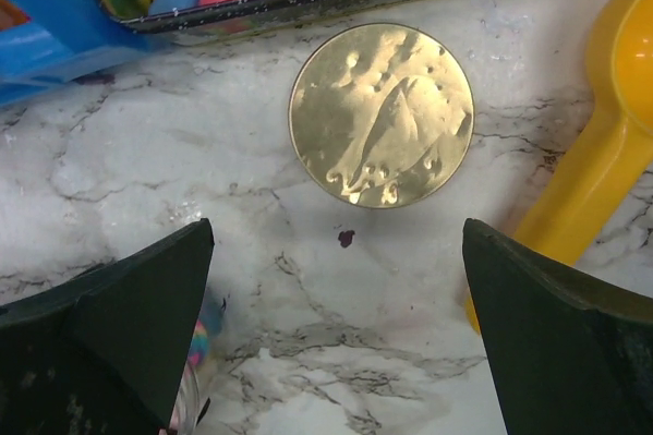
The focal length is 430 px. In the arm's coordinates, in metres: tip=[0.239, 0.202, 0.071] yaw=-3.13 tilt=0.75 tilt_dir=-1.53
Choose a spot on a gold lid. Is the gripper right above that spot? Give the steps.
Gold lid: at (382, 113)
Going straight down, the gripper lands at: (343, 206)
Offset right in the picture ≈ 0.017 m
Offset up in the picture ≈ 0.042 m
Picture right, in the arm's axes = (cos(yaw), sin(yaw)) = (cos(-3.13), sin(-3.13)) = (-1.000, -0.012)
Picture up, in the arm's axes = (-sin(yaw), cos(yaw)) = (0.012, -1.000)
Move = offset right × picture right + offset up × picture up = 0.017 × (-1.000, -0.012) + 0.042 × (0.012, -1.000) = (-0.016, -0.042) m
Goal = tip + move = (0.239, 0.202) + (-0.016, -0.042) = (0.223, 0.160) m
Length of the move = √((-0.016)² + (-0.042)²) = 0.045 m
Lined up (within 0.02 m)? 0.045 ≥ 0.02, so no
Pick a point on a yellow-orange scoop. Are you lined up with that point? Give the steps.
Yellow-orange scoop: at (643, 39)
Going straight down, the gripper lands at: (343, 206)
Offset right in the picture ≈ 0.128 m
Offset up in the picture ≈ 0.071 m
Picture right, in the arm's axes = (cos(yaw), sin(yaw)) = (cos(-3.13), sin(-3.13)) = (-1.000, -0.012)
Picture up, in the arm's axes = (-sin(yaw), cos(yaw)) = (0.012, -1.000)
Move = offset right × picture right + offset up × picture up = 0.128 × (-1.000, -0.012) + 0.071 × (0.012, -1.000) = (-0.127, -0.073) m
Goal = tip + move = (0.239, 0.202) + (-0.127, -0.073) = (0.112, 0.129) m
Length of the move = √((-0.127)² + (-0.073)²) = 0.146 m
Lined up (within 0.02 m)? 0.146 ≥ 0.02, so no
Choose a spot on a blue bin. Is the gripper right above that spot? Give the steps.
Blue bin: at (69, 41)
Going straight down, the gripper lands at: (343, 206)
Offset right in the picture ≈ -0.087 m
Offset up in the picture ≈ 0.067 m
Picture right, in the arm's axes = (cos(yaw), sin(yaw)) = (cos(-3.13), sin(-3.13)) = (-1.000, -0.012)
Picture up, in the arm's axes = (-sin(yaw), cos(yaw)) = (0.012, -1.000)
Move = offset right × picture right + offset up × picture up = -0.087 × (-1.000, -0.012) + 0.067 × (0.012, -1.000) = (0.088, -0.066) m
Goal = tip + move = (0.239, 0.202) + (0.088, -0.066) = (0.327, 0.136) m
Length of the move = √(0.088² + (-0.066)²) = 0.110 m
Lined up (within 0.02 m)? 0.110 ≥ 0.02, so no
